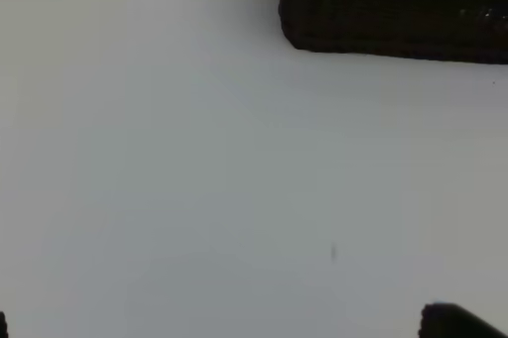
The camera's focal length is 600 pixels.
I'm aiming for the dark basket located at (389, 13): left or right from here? To bring the tool in line with the dark basket located at (389, 13), nudge it right.
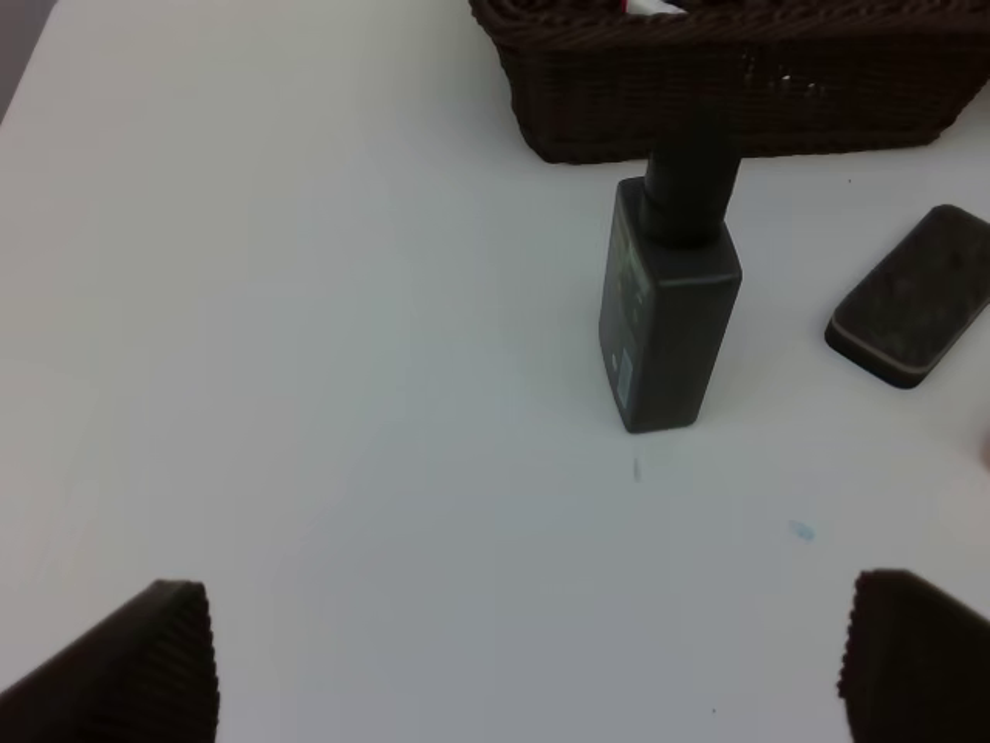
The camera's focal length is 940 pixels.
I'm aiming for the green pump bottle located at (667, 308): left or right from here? To bring the tool in line with the green pump bottle located at (667, 308), nudge it right.
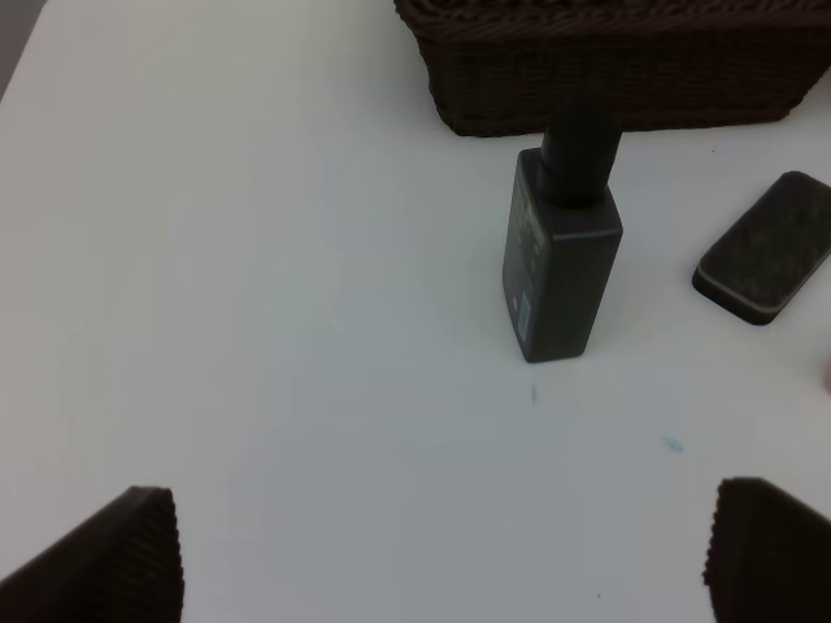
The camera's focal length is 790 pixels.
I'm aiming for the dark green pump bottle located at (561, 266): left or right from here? To bring the tool in line with the dark green pump bottle located at (561, 266), nudge it right.
